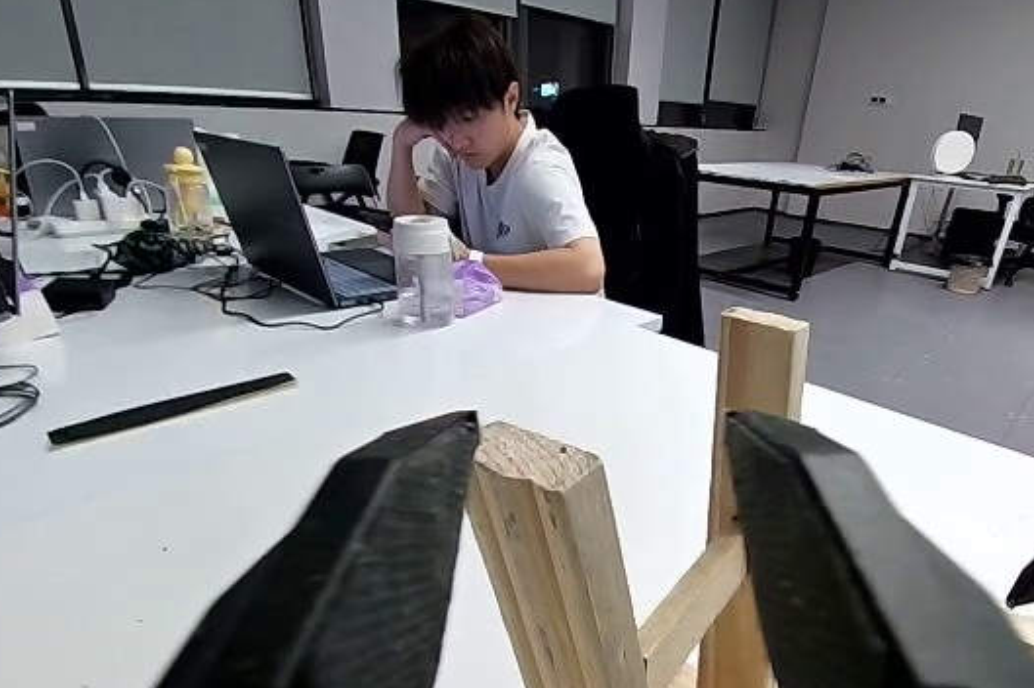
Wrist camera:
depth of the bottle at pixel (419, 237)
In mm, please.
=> 811 mm
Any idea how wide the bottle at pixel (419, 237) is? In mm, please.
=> 74 mm
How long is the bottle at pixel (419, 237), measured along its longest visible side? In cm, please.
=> 15 cm
